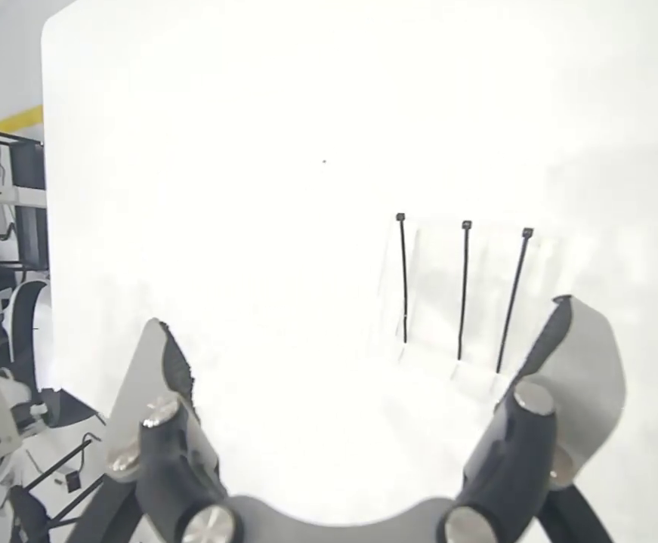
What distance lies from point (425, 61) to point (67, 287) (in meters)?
0.621

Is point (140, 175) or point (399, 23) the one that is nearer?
point (399, 23)

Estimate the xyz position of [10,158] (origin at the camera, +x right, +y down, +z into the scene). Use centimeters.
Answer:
(-174.2, -61.3, 206.5)

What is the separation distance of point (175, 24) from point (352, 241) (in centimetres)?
30.8

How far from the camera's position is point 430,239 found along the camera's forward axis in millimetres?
241

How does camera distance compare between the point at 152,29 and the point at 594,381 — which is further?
the point at 152,29

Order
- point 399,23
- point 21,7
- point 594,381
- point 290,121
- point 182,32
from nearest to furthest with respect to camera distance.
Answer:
1. point 594,381
2. point 399,23
3. point 290,121
4. point 182,32
5. point 21,7

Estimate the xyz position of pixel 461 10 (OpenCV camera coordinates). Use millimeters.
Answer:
(85, -162, 224)

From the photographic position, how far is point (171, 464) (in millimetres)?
71

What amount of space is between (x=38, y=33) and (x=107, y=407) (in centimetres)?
234.5

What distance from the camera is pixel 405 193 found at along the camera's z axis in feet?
0.823

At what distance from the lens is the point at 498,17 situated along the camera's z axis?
212mm

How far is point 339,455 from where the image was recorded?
285 millimetres

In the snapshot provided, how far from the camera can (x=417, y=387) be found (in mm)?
245

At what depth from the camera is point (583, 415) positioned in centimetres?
7.1

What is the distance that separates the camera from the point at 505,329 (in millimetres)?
210

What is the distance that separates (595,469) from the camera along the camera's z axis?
18.1cm

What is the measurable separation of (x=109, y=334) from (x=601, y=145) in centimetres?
59.3

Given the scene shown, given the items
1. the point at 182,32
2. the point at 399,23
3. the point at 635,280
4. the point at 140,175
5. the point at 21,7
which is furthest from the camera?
the point at 21,7

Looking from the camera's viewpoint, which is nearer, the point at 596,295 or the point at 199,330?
the point at 596,295

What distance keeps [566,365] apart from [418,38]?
241 mm

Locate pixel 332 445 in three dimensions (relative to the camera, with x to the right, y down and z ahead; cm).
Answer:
(0.7, 15.5, 28.9)

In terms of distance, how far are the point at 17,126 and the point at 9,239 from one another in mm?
692
